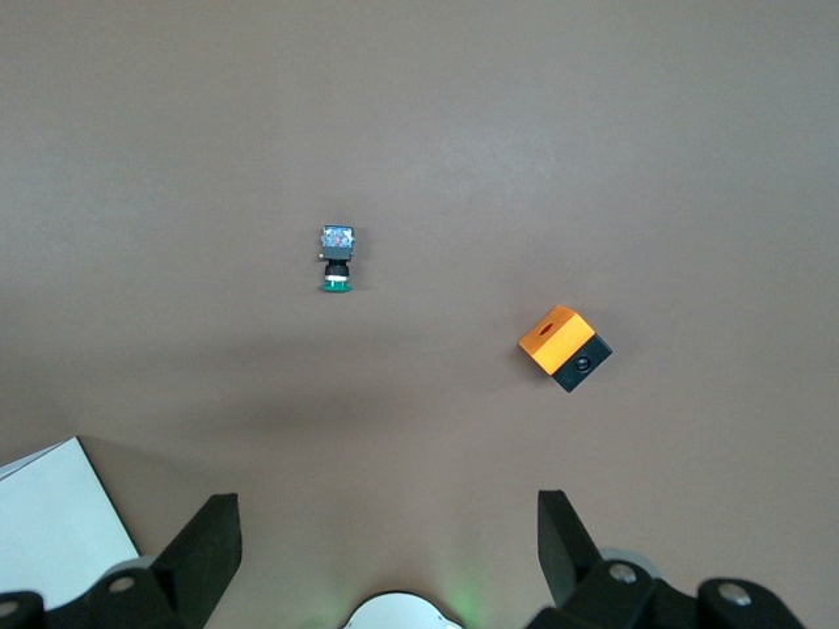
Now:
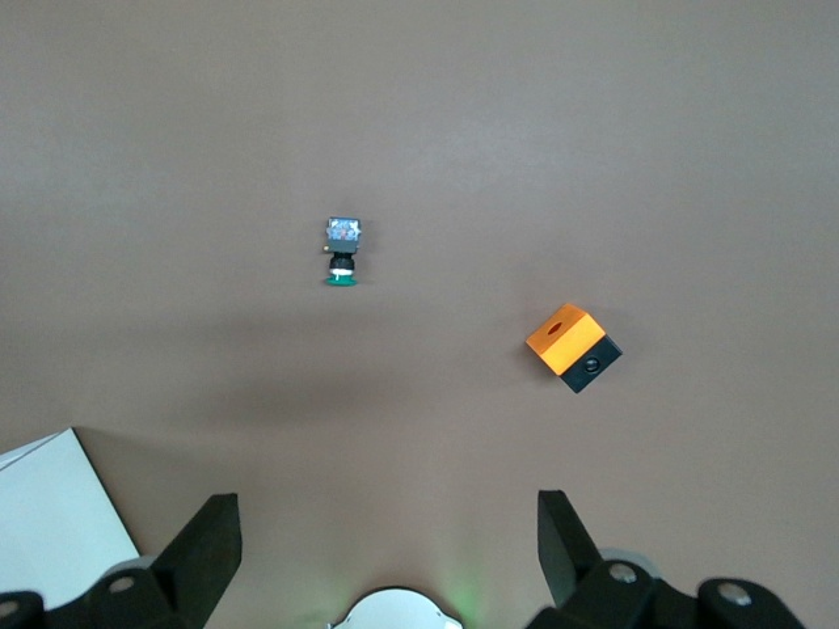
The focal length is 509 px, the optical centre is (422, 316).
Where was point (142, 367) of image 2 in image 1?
[143, 375]
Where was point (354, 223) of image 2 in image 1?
[348, 231]
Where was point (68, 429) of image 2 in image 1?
[73, 438]
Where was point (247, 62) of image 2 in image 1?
[242, 78]
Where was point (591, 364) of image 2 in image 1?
[582, 363]
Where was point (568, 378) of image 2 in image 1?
[559, 377]
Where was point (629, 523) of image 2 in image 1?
[627, 523]
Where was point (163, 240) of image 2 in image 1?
[163, 251]
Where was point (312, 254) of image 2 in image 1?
[308, 262]
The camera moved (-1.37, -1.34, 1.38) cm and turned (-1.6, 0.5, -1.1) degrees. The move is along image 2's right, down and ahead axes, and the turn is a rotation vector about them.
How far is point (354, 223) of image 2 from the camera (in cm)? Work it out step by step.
In image 1: (348, 231)
Lens distortion: small
Corrected for the turn = (348, 231) rotated by (1.6, -0.5, 1.1) degrees = (345, 215)
Parallax in x = 345 - 354 = -9 px, too small to triangulate
Depth ≈ 58.6 cm
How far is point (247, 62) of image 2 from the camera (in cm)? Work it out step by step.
In image 1: (242, 78)
Lens distortion: small
Corrected for the turn = (242, 78) rotated by (1.6, -0.5, 1.1) degrees = (239, 56)
Parallax in x = 239 - 247 = -8 px, too small to triangulate
Depth ≈ 56.9 cm
